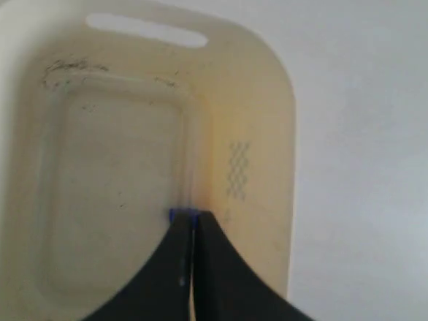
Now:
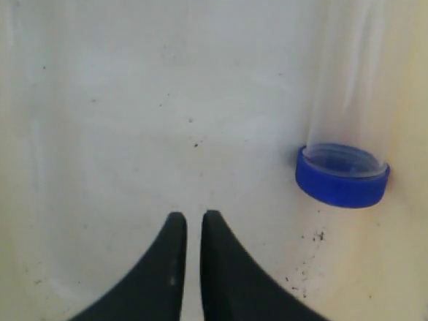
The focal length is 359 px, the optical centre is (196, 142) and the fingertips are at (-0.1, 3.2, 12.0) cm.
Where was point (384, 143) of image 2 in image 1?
[203, 201]
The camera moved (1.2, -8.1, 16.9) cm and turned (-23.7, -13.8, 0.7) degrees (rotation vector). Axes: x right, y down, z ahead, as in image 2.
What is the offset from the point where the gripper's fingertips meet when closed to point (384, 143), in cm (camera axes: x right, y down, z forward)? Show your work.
Same point in image 1: (203, 201)
Lens distortion: small
Without the rotation = (203, 201) rotated by (23.7, 13.8, -0.7) degrees = (294, 48)
Parallax in y = 48 − 143 = -95 px
Pixels from centre = 48 − 142 = -94 px
Depth = (focal length × move down − pixels from centre × move ahead) ÷ parallax = (359 × (-8.1) − (-94) × 16.9) ÷ (-95) = (-2907.9 − (-1588.6)) ÷ (-95) = -1319.3 ÷ (-95) = 13.9 cm
Right of the camera = (x − centre x) × depth ÷ focal length = (384 − 196) × 13.9 ÷ 359 = 7.3 cm
Down from the camera = (y − centre y) × depth ÷ focal length = (143 − 142) × 13.9 ÷ 359 = 0.0 cm
Offset = (right, down, depth) − fingertips = (7.3, 0.0, 13.9) − (-0.1, 3.2, 12.0) = (7.4, -3.2, 1.9) cm
Between the fingers? no
